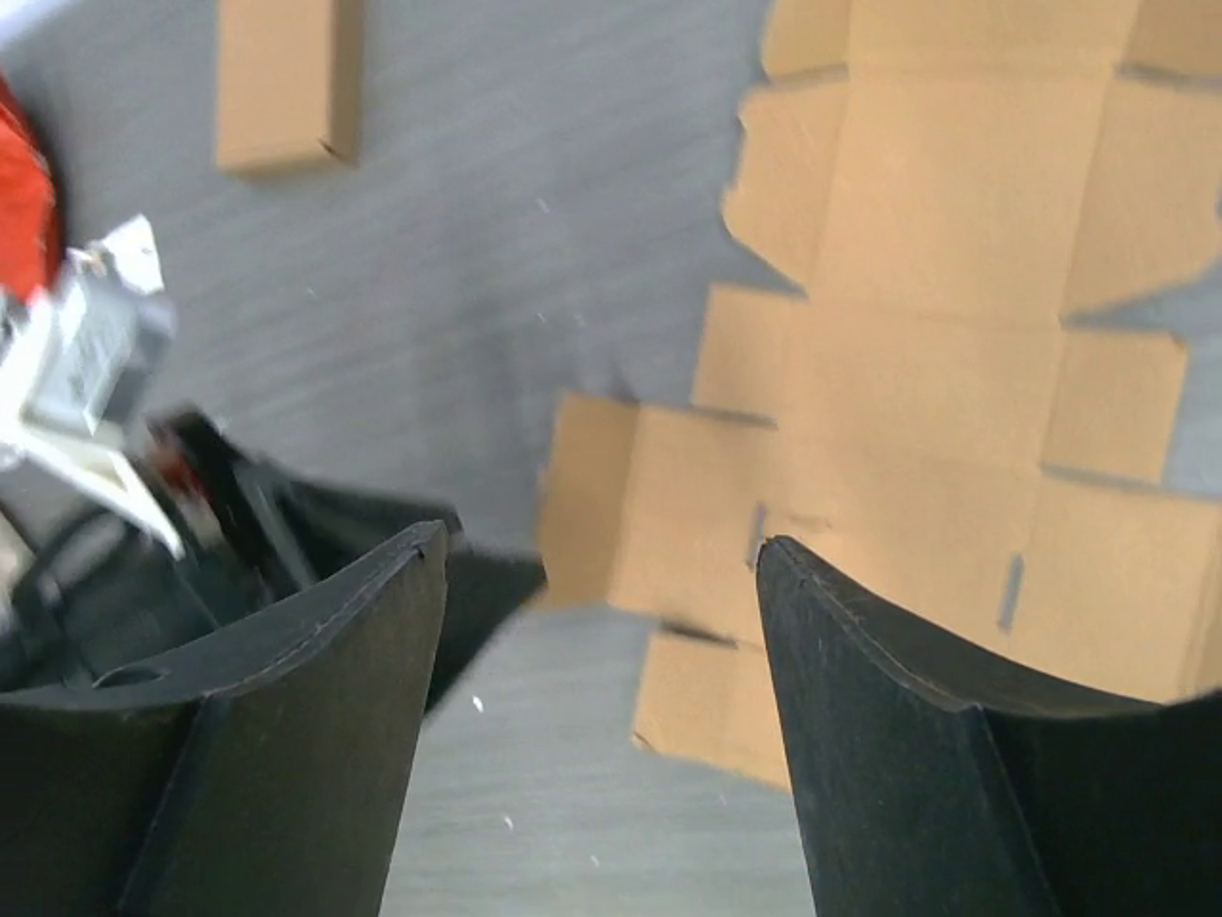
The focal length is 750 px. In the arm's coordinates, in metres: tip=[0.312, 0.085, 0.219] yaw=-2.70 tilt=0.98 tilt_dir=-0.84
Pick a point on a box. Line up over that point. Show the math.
Box: at (287, 56)
Where the gripper would land: (785, 520)
Gap right in the image ~ -0.261 m
Gap up in the image ~ 0.251 m
Image right, in the arm's axes = (cos(yaw), sin(yaw)) = (cos(-2.70), sin(-2.70)) = (-0.904, -0.427)
Image up, in the arm's axes = (-sin(yaw), cos(yaw)) = (0.427, -0.904)
Move = gap right * image right + gap up * image up = -0.261 * (-0.904, -0.427) + 0.251 * (0.427, -0.904) = (0.343, -0.115) m
New position = tip + move = (0.312, 0.085) + (0.343, -0.115) = (0.655, -0.030) m
Length of the move = sqrt(0.343**2 + (-0.115)**2) = 0.362 m
Lined up to begin with (within 0.02 m)? 0.362 >= 0.02, so no
